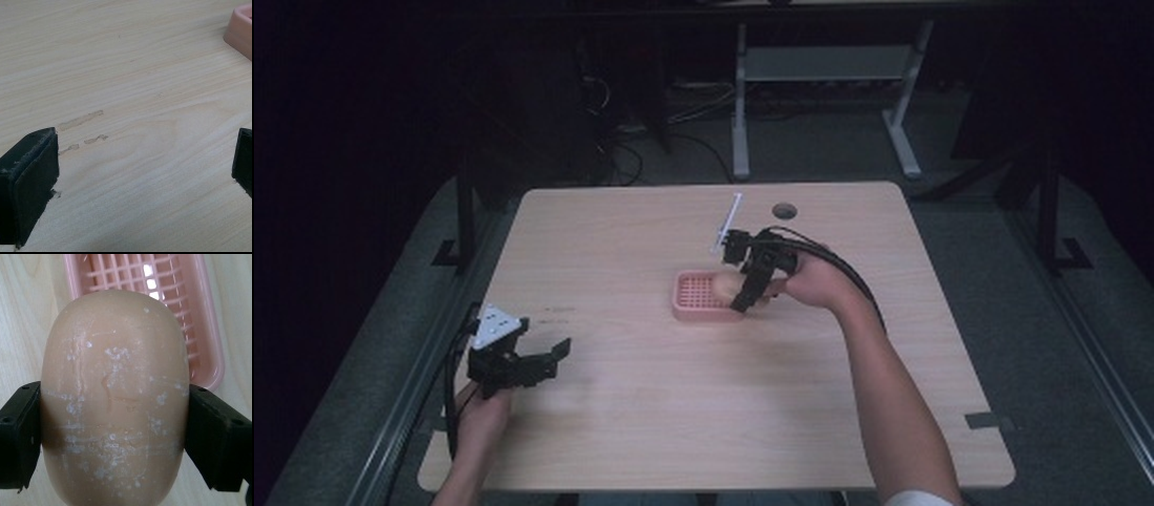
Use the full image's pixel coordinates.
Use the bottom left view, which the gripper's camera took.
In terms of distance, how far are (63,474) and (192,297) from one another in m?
0.132

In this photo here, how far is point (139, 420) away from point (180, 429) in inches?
0.76

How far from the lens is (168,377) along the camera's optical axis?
7.7 cm

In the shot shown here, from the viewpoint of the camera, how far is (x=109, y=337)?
71 mm

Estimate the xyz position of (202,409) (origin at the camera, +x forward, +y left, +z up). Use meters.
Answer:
(0.083, -0.025, -0.010)

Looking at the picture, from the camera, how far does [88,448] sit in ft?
0.236

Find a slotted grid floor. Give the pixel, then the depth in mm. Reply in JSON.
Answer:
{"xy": [138, 280], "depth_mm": 157}

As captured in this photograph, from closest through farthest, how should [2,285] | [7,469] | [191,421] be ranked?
[7,469]
[191,421]
[2,285]

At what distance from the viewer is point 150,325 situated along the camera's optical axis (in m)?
0.075

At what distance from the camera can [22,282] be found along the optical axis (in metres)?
0.161

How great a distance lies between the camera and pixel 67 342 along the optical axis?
7.2 centimetres

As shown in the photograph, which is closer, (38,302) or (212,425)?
(212,425)

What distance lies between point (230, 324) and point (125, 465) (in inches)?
6.08

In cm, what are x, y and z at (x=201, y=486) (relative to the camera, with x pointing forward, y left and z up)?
(18.6, -5.6, -8.2)

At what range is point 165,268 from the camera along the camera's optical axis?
0.521ft

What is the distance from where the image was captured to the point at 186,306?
0.159m

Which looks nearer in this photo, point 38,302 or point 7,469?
point 7,469
